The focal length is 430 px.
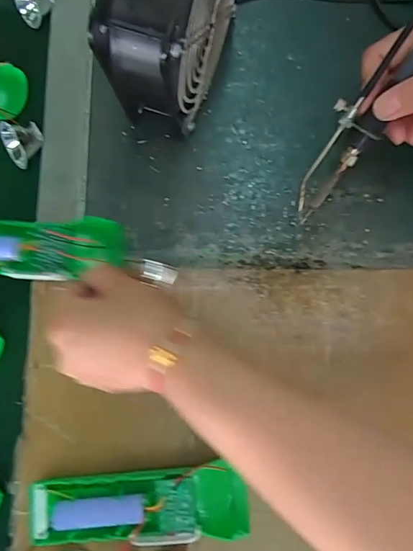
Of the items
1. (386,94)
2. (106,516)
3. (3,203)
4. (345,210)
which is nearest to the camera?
(386,94)

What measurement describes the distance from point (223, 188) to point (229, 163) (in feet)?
0.076

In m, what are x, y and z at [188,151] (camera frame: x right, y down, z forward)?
(-0.016, -0.112, 0.373)

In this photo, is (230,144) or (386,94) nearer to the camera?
(386,94)

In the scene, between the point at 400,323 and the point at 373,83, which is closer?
the point at 373,83

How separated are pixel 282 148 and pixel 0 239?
0.246 m

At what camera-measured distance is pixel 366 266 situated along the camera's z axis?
36.5 centimetres

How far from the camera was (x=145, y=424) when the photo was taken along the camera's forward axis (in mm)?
367

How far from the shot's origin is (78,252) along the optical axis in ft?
1.055

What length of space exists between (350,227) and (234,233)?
101mm

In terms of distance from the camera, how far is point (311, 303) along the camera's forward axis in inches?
14.30

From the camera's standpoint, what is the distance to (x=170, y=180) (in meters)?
0.373

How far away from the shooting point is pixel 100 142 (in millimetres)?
364

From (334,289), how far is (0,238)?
26.9cm

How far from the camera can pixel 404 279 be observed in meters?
0.362

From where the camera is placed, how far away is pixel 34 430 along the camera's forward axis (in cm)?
35.9

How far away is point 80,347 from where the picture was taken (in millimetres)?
270

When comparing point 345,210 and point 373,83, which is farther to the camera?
point 345,210

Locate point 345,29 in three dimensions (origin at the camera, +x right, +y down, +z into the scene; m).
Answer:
(0.130, -0.230, 0.371)

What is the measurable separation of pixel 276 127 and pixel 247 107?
0.105 feet

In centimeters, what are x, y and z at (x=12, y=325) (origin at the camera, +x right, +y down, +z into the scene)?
(-18.0, 4.4, 40.8)

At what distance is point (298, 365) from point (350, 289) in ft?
0.248

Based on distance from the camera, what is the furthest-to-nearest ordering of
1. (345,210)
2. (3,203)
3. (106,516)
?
(3,203) > (345,210) > (106,516)
